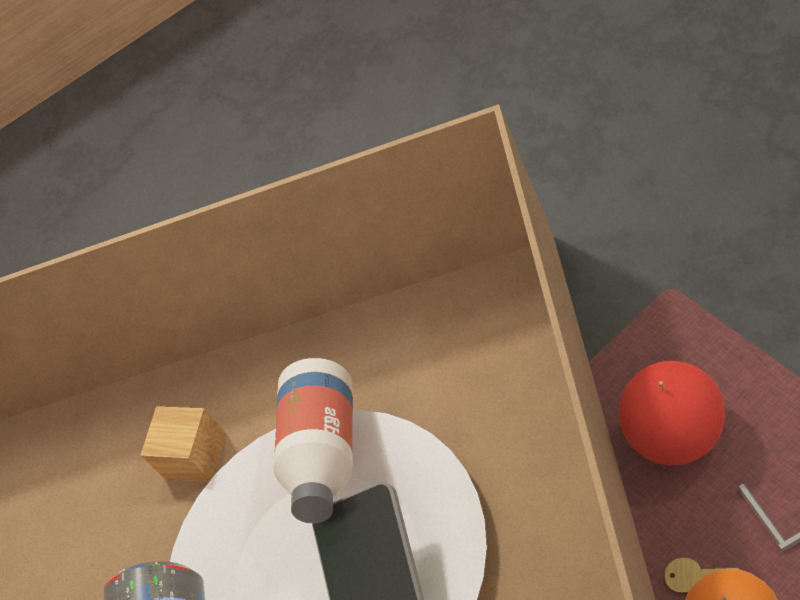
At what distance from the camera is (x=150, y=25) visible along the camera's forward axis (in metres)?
1.474

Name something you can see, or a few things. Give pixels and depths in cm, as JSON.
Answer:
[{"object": "key", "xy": [685, 574], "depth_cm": 97.6}, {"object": "bottle", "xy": [314, 436], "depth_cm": 103.0}]

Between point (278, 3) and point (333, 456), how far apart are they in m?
0.584

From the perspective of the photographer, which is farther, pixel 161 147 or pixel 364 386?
pixel 161 147

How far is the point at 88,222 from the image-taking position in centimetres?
135.4

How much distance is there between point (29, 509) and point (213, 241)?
28.8 centimetres

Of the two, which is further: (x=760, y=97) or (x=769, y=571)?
(x=760, y=97)

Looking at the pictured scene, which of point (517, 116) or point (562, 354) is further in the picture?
point (517, 116)

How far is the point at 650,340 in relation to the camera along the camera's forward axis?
1.088 meters

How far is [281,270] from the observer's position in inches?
45.06

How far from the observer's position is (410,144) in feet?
3.443

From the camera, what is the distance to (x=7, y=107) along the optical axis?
1.457m

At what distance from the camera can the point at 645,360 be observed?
1080 millimetres

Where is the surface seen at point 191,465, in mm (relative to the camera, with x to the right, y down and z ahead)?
(-164, 130, 1122)

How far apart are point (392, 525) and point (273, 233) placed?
0.827 feet

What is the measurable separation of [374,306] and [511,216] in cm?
14.1

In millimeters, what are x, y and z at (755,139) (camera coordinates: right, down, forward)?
(289, -130, 1157)

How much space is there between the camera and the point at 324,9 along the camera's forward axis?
1.409 m
